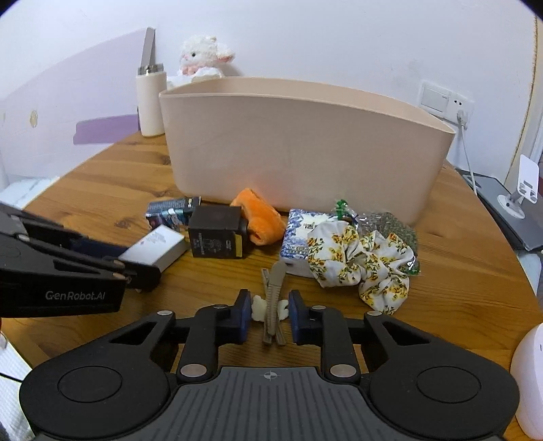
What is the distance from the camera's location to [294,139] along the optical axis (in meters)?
0.20

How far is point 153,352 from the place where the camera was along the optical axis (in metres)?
0.06

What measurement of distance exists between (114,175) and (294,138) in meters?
0.29

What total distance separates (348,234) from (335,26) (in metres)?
0.62

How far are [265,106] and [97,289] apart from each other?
0.17m

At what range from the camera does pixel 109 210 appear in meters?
0.26

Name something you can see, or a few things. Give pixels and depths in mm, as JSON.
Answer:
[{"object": "hair clip", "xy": [273, 299], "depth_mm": 170}]

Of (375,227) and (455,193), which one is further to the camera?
(455,193)

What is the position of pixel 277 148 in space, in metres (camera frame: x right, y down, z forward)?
(0.006, -0.076, 0.203)

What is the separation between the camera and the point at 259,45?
0.54 m

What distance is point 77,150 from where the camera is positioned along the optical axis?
2.454 feet

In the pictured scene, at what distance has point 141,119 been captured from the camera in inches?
17.34

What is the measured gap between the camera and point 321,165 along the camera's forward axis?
0.21 metres

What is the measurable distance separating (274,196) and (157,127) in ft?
1.23

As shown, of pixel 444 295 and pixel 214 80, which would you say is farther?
pixel 214 80

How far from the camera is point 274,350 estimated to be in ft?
0.49

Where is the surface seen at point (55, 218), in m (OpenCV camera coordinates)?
(-0.278, -0.026, 0.242)

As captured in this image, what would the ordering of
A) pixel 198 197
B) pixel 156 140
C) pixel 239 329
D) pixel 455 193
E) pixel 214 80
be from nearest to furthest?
pixel 239 329, pixel 198 197, pixel 214 80, pixel 455 193, pixel 156 140
